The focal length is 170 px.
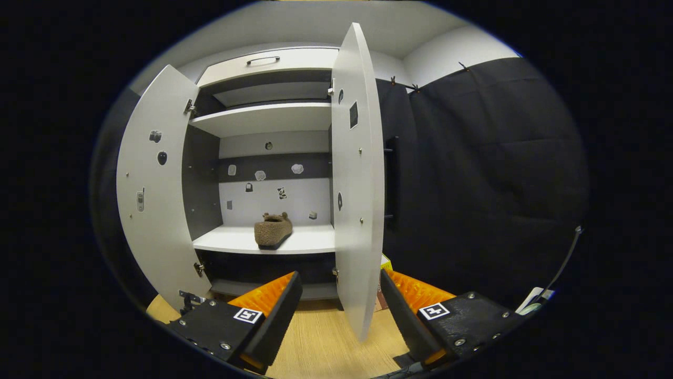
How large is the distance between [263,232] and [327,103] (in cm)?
46.4

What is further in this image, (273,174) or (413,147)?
(413,147)

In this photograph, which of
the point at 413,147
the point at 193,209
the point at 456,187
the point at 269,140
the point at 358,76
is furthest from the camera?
the point at 413,147

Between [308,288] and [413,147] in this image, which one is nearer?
[308,288]

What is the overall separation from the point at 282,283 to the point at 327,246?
1.159ft

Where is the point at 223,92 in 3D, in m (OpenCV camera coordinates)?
(-0.471, -0.474, 0.450)

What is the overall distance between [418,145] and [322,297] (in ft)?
3.696

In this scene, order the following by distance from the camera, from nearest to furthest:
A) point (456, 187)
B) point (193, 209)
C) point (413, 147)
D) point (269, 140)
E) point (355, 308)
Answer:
point (355, 308) → point (193, 209) → point (269, 140) → point (456, 187) → point (413, 147)

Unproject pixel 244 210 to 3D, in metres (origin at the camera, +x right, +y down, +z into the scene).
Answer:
(-0.426, 0.089, 0.685)

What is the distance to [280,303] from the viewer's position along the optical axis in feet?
0.291

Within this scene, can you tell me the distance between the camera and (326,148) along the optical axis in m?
0.736

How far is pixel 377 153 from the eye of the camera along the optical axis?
6.97 inches

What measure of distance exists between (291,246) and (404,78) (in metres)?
2.058

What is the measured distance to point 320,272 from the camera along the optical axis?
1.940ft

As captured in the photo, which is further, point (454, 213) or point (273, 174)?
point (454, 213)

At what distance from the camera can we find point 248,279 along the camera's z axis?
49.7cm

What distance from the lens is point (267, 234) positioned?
1.352 ft

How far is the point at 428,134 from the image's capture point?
39.43 inches

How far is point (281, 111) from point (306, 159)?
0.982ft

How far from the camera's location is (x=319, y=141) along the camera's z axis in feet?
2.384

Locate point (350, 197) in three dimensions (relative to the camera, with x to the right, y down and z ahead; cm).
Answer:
(2.2, 0.7, 27.3)

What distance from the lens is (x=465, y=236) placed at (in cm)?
75.0

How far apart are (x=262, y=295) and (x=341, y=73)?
1.437 feet
